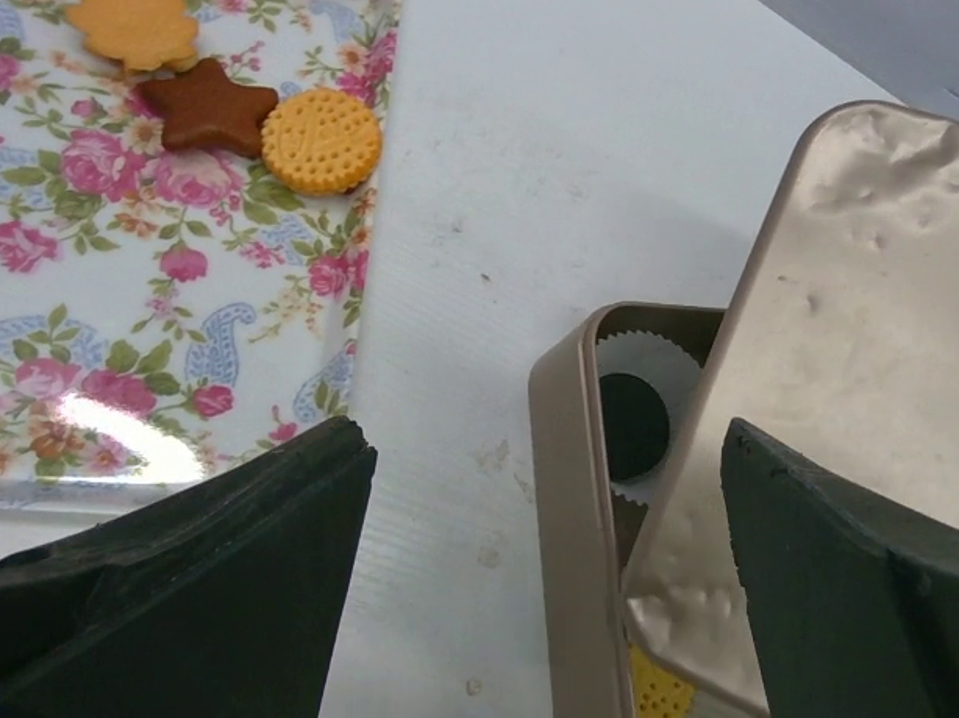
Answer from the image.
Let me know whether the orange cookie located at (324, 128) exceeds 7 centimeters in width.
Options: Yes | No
No
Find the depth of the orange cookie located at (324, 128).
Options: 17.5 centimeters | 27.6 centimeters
27.6 centimeters
